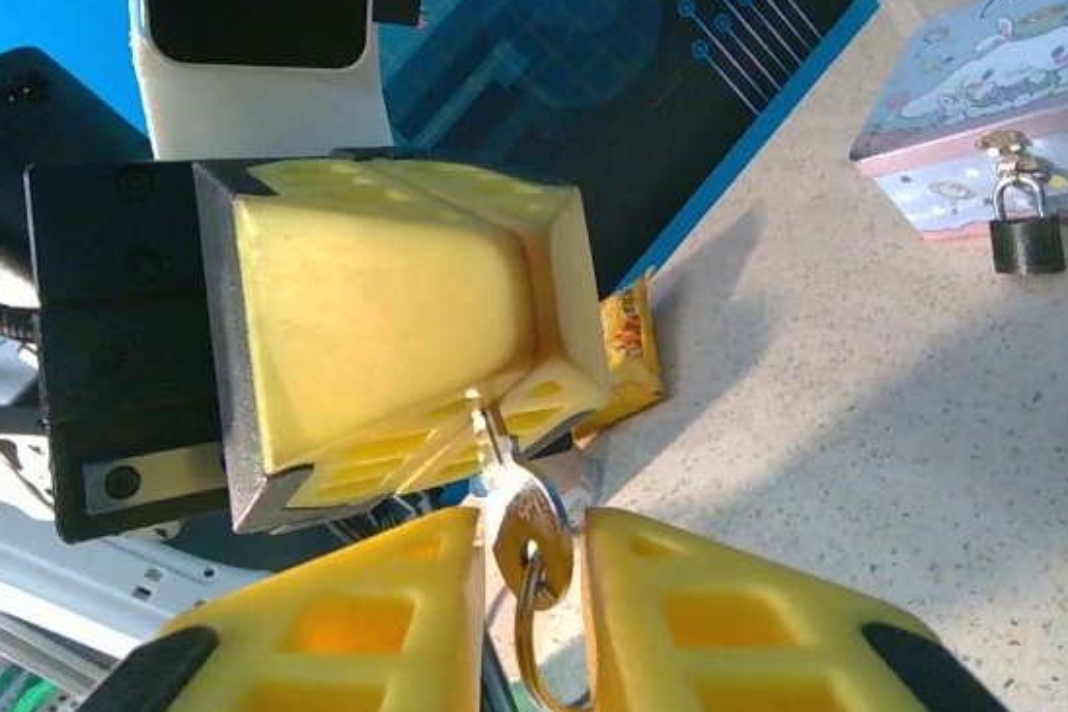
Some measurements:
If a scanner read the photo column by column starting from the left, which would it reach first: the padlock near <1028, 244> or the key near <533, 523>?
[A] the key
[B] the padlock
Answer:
A
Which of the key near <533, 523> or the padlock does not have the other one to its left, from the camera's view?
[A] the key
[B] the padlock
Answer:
A
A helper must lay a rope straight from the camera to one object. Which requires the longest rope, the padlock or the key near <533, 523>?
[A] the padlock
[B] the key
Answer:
A
